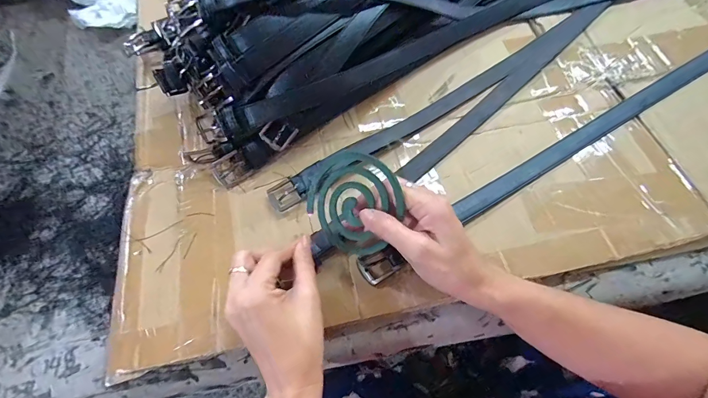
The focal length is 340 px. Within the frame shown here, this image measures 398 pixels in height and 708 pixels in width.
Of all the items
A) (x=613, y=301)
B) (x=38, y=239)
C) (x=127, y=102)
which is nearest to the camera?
(x=613, y=301)

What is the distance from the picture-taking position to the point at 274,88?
0.38m

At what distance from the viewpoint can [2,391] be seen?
0.31 metres

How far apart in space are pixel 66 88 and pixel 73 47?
0.240 ft

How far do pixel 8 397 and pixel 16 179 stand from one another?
23.6 centimetres

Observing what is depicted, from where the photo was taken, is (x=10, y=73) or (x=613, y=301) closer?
(x=613, y=301)

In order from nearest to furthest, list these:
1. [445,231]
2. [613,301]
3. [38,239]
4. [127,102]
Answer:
[445,231] < [613,301] < [38,239] < [127,102]

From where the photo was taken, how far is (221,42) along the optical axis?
0.34m

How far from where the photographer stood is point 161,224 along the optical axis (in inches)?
14.23

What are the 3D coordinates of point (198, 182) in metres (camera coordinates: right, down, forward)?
(-0.174, -0.018, 0.387)

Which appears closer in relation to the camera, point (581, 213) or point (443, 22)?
point (581, 213)

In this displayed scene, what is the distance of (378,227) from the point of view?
11.16 inches

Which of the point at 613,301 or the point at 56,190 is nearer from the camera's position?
the point at 613,301

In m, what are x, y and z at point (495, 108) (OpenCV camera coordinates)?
(0.178, -0.114, 0.432)

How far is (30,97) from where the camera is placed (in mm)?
440

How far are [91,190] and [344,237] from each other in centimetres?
30.9

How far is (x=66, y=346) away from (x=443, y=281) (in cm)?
35.7

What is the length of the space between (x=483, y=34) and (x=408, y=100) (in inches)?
6.50

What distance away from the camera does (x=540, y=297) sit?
0.29 m

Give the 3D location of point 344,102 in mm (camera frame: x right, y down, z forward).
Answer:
(-11, -118, 420)

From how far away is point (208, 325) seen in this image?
31.6 centimetres

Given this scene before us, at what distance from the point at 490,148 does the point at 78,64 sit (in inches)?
21.50

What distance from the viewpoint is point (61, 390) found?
311 mm
